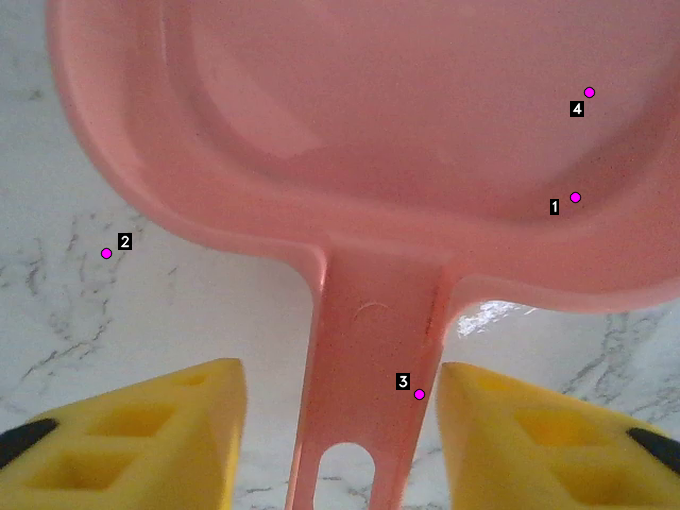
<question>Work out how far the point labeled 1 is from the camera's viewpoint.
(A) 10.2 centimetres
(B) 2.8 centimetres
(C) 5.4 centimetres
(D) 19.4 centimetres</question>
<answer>(A) 10.2 centimetres</answer>
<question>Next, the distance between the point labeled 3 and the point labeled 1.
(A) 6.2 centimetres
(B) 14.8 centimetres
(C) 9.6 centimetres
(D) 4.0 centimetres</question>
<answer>(A) 6.2 centimetres</answer>
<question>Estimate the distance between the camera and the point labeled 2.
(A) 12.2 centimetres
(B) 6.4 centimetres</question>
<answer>(A) 12.2 centimetres</answer>
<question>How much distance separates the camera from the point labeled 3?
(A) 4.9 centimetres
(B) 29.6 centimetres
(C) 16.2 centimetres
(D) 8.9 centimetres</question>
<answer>(D) 8.9 centimetres</answer>
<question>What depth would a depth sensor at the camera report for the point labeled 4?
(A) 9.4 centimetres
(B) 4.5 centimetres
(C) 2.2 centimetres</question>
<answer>(A) 9.4 centimetres</answer>
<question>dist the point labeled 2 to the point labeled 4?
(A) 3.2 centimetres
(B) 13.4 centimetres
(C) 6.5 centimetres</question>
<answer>(B) 13.4 centimetres</answer>
